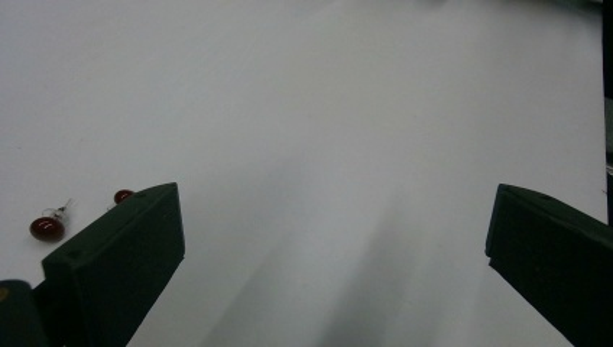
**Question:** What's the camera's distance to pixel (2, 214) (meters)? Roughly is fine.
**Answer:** 0.14 meters

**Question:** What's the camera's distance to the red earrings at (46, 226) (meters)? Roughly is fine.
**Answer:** 0.13 meters

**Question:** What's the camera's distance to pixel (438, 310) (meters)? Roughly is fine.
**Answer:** 0.13 meters

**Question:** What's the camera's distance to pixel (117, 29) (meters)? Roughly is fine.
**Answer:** 0.23 meters

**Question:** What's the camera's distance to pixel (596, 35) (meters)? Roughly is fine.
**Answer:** 0.31 meters

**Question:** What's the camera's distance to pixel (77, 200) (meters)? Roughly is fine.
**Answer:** 0.14 meters

